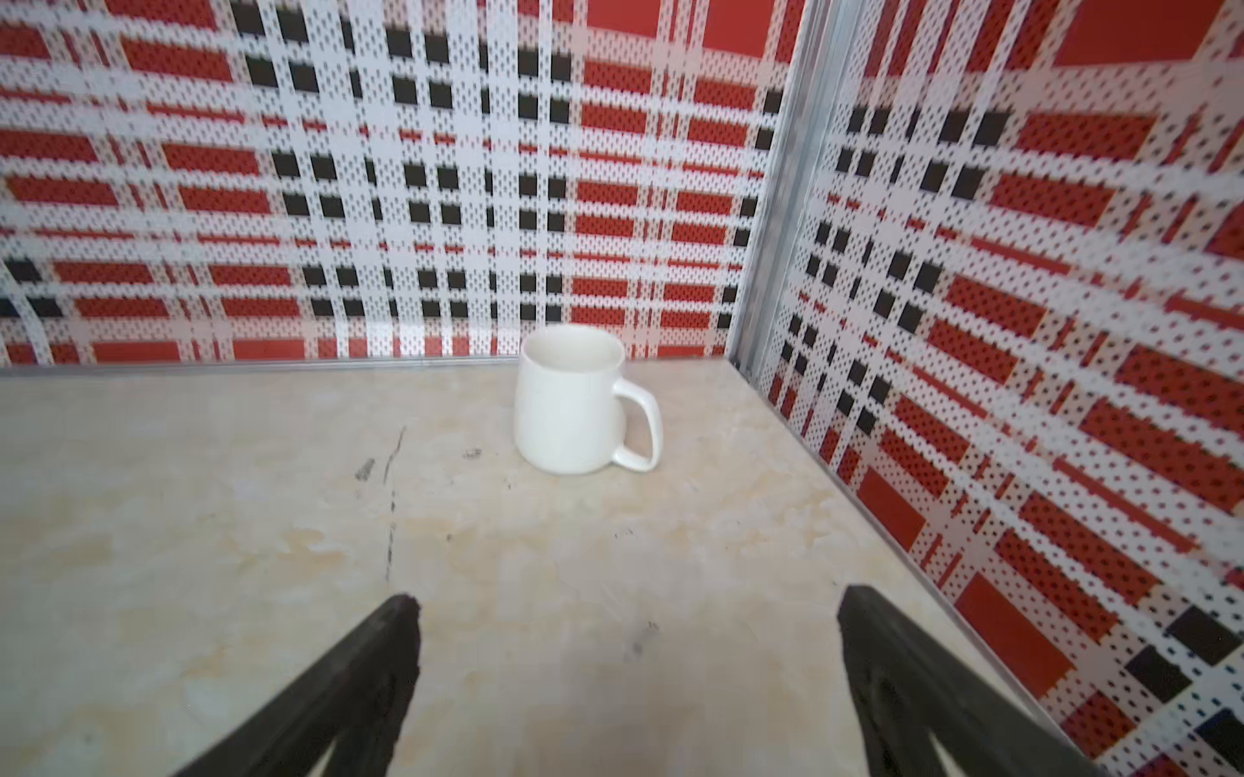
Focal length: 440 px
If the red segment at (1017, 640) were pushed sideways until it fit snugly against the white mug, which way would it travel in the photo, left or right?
left
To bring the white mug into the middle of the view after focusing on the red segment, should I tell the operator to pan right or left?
left
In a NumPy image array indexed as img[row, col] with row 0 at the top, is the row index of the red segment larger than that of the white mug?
yes
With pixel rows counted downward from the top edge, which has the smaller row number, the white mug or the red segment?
the white mug
